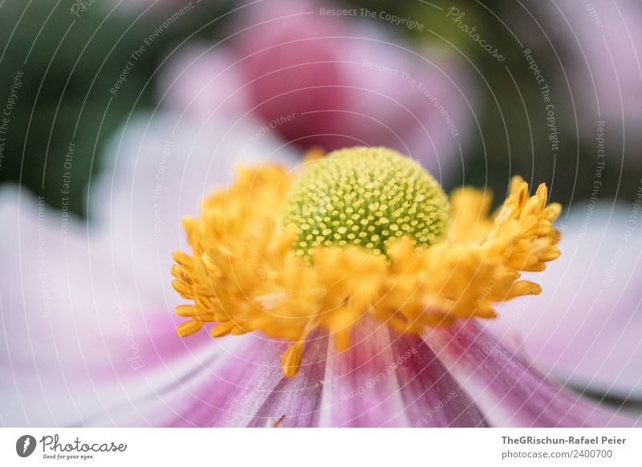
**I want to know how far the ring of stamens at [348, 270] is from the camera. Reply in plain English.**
The ring of stamens at [348, 270] has a depth from the camera of 4.5 cm.

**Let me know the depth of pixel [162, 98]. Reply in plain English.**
In this image, the depth of pixel [162, 98] is roughly 5.5 cm.

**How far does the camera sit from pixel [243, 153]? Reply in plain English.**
Looking through the camera, pixel [243, 153] is about 5.8 cm away.

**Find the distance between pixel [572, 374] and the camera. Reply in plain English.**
The depth of pixel [572, 374] is 5.1 cm.

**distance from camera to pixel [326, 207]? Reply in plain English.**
From the viewpoint of this photo, pixel [326, 207] is 4.9 cm away.

